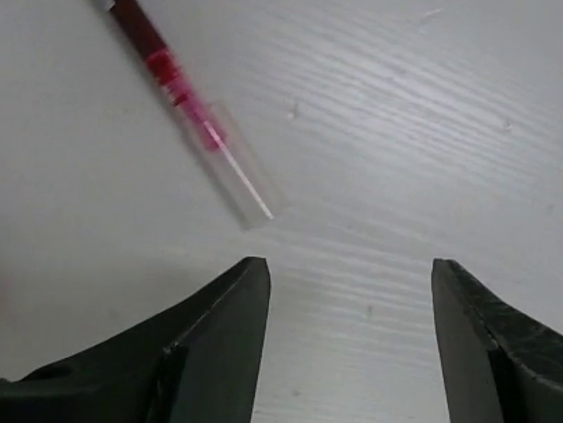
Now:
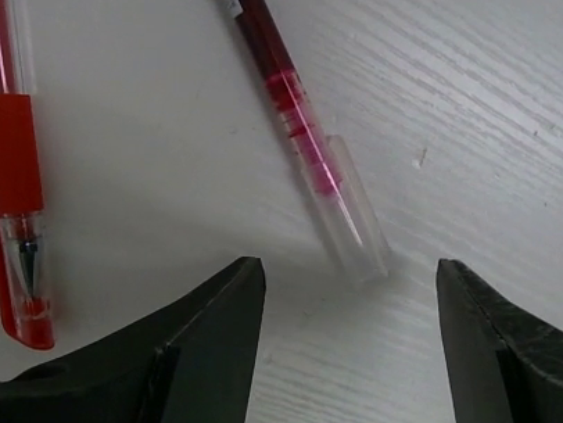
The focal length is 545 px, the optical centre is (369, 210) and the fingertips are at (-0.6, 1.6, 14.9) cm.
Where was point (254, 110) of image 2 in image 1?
[139, 88]
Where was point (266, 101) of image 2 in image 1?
[149, 79]
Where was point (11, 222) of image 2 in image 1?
out of view
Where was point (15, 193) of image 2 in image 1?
out of view
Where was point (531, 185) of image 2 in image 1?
[395, 122]
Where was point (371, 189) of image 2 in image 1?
[254, 143]
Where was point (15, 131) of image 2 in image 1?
out of view
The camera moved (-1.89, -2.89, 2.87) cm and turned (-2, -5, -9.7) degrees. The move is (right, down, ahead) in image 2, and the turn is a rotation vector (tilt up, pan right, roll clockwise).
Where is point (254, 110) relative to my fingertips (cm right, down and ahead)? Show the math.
In image 1: (139, 88)
Lens distortion: small
Corrected for the turn = (139, 88) rotated by (2, 5, 9.7) degrees = (216, 40)
Shift in y = 40 - 110 = -70 px
Pixels from centre = 40 - 210 = -170 px
Depth = (focal length · move down - pixels from centre · move ahead) / shift = (545 · (-2.89) - (-170) · 2.87) / (-70) = (-1575.05 - (-487.9)) / (-70) = -1087.15 / (-70) = 15.5 cm
Right of the camera = (x - centre x) · depth / focal length = (254 - 369) · 15.5 / 545 = -3.3 cm
Down from the camera = (y - centre y) · depth / focal length = (110 - 210) · 15.5 / 545 = -2.8 cm
Offset = (right, down, depth) - fingertips = (-3.3, -2.8, 15.5) - (-0.6, 1.6, 14.9) = (-2.7, -4.4, 0.6) cm
Between the fingers? no
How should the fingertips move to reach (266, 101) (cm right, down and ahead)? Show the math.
In image 1: (149, 79)
Lens distortion: small
Corrected for the turn = (149, 79) rotated by (2, 5, 9.7) degrees = (226, 32)
Shift in y = 32 - 101 = -69 px
Pixels from centre = 32 - 210 = -178 px
Depth = (focal length · move down - pixels from centre · move ahead) / shift = (545 · (-2.89) - (-178) · 2.87) / (-69) = (-1575.05 - (-510.86)) / (-69) = -1064.19 / (-69) = 15.4 cm
Right of the camera = (x - centre x) · depth / focal length = (266 - 369) · 15.4 / 545 = -2.9 cm
Down from the camera = (y - centre y) · depth / focal length = (101 - 210) · 15.4 / 545 = -3.1 cm
Offset = (right, down, depth) - fingertips = (-2.9, -3.1, 15.4) - (-0.6, 1.6, 14.9) = (-2.3, -4.7, 0.5) cm
Between the fingers? no
